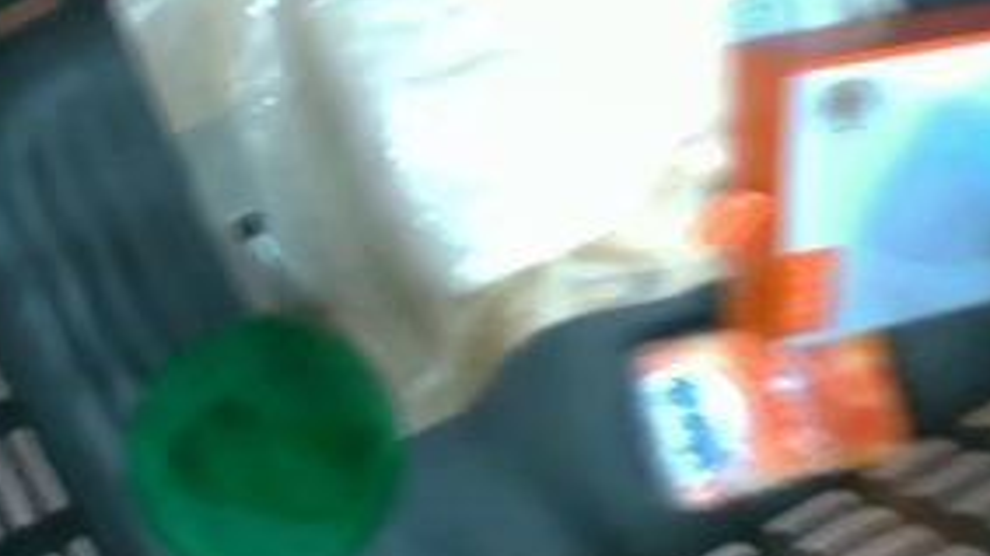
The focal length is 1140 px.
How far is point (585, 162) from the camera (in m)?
0.310
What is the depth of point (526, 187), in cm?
31.1
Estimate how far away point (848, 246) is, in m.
0.310
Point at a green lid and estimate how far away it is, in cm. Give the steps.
Location: (260, 445)
Edge pixels: (170, 548), (361, 357)
Span in the image = √((361 − 170)² + (548 − 357)²) = 270 px
Actual span ≈ 6.4 cm
Distance = focal length × actual span ÷ span in the image = 1140 × 6.4 ÷ 270 = 27.0 cm
